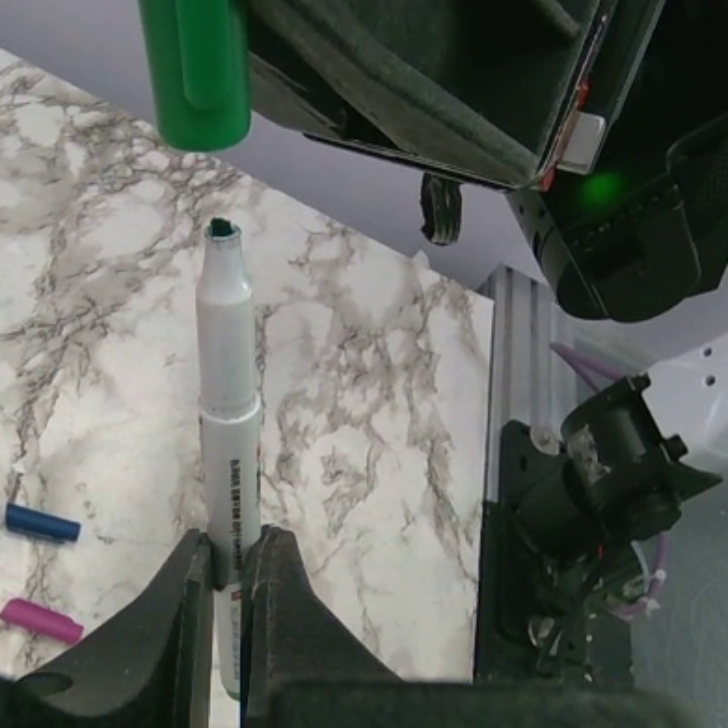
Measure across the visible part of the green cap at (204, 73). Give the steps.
True span ≈ 1.1 cm
Edge pixels: (151, 76), (248, 71)
Apparent span = √((248 − 151)² + (76 − 71)²) = 97 px
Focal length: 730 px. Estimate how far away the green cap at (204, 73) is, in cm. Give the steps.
Distance = focal length × true span ÷ apparent span = 730 × 1.1 ÷ 97 = 8.3 cm
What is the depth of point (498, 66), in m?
0.12
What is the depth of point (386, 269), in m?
0.67
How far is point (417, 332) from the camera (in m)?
0.64
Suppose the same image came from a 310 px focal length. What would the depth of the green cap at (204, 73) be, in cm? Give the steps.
Distance = focal length × true span ÷ apparent span = 310 × 1.1 ÷ 97 = 3.5 cm
